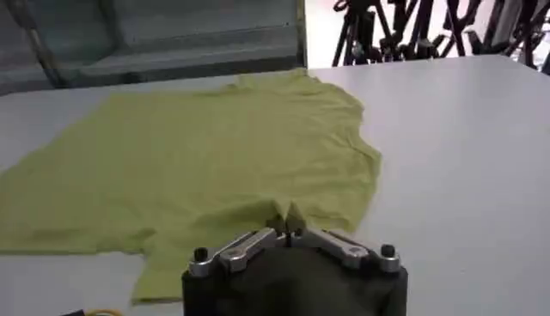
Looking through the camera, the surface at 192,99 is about 56 cm away.
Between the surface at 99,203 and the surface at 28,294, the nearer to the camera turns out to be the surface at 28,294.
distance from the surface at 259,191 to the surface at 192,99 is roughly 33 cm
